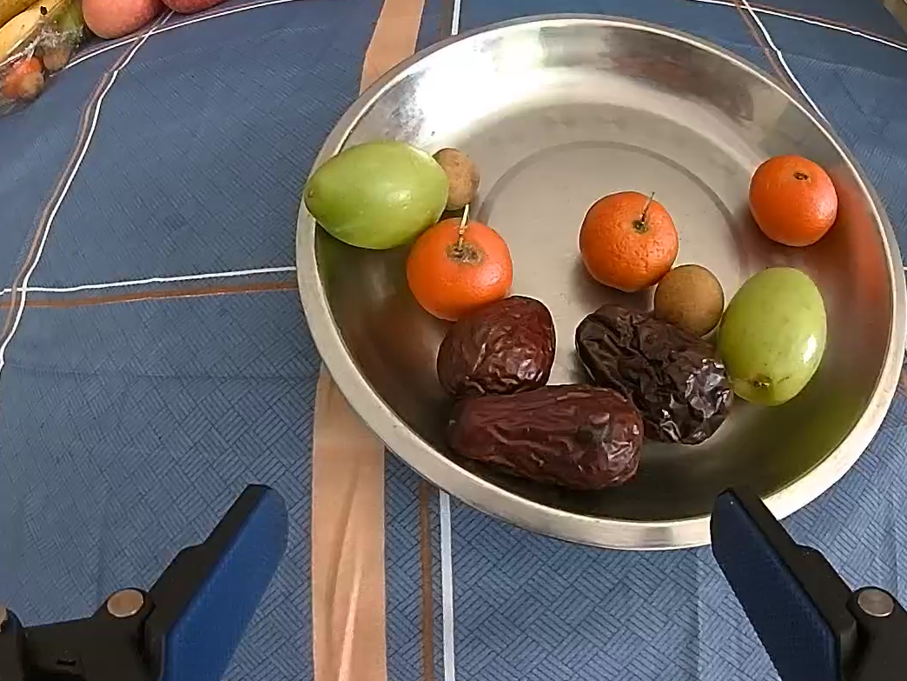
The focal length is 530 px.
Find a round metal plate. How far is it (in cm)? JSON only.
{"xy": [563, 110], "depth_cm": 23.4}
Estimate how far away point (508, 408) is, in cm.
14.3
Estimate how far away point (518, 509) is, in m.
0.136
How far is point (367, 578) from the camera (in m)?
0.157
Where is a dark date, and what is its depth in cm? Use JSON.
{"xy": [567, 436], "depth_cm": 13.9}
